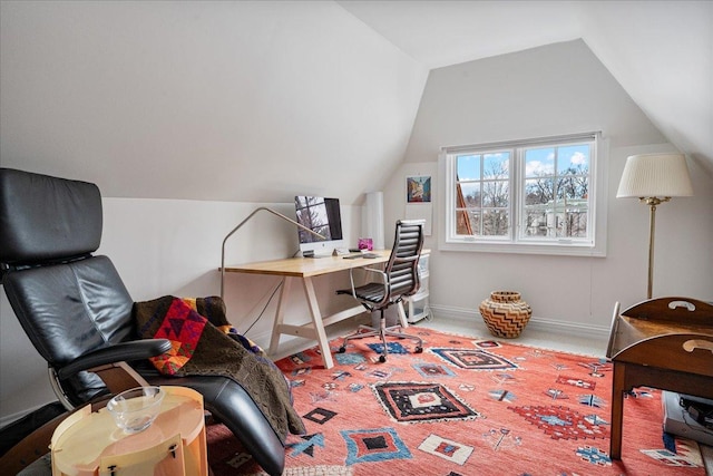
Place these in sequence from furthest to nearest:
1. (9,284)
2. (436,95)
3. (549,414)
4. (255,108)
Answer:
(436,95) → (255,108) → (549,414) → (9,284)

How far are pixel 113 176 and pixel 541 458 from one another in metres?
2.62

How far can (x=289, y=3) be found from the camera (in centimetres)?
223

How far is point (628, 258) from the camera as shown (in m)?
3.40

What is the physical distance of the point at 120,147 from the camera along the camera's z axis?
7.39ft

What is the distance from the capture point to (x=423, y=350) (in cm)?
325

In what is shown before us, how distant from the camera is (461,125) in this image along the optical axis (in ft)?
13.0

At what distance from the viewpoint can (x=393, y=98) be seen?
3.66m

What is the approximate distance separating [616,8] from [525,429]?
2085mm

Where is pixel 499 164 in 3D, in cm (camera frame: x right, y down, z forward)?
(139, -71, 400)

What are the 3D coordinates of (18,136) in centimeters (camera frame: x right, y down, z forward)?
(-154, -46, 188)

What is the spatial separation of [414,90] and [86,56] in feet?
9.01

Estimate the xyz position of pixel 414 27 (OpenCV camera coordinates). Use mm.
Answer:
(401, -1443, 2834)

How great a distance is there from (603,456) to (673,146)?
250 centimetres

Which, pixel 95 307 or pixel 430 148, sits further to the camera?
pixel 430 148

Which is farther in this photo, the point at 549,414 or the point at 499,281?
the point at 499,281

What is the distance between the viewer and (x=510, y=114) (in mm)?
3703

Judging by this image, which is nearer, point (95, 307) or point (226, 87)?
point (95, 307)

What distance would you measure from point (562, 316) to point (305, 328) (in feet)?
7.62

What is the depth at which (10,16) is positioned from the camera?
1529 mm

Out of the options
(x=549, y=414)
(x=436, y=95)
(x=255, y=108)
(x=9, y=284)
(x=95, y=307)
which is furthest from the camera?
(x=436, y=95)

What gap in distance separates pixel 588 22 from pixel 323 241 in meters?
2.46

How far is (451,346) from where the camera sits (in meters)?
3.36
